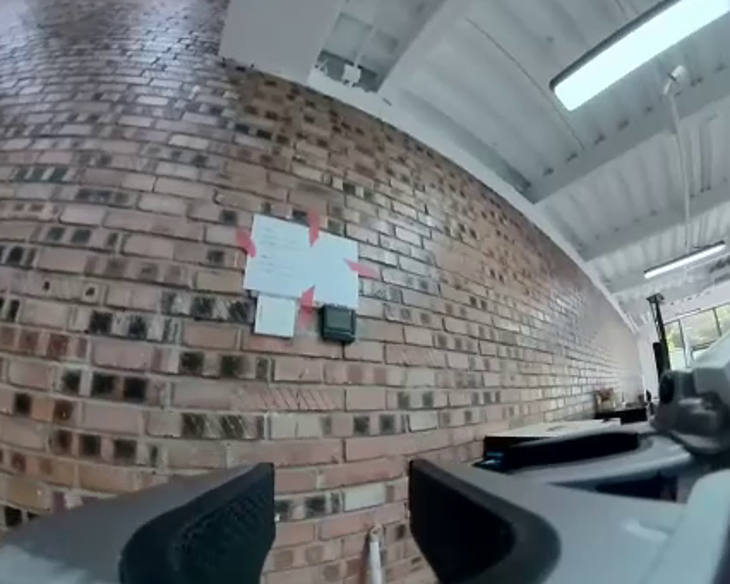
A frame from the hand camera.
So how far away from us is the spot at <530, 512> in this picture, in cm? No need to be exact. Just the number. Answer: 4
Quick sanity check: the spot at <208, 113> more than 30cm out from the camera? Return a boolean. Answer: true
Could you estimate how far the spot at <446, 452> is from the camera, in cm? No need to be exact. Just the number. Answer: 66
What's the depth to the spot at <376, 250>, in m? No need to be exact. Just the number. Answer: 0.80
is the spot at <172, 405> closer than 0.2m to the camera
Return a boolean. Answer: false
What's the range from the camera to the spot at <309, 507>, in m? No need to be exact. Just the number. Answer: 0.43
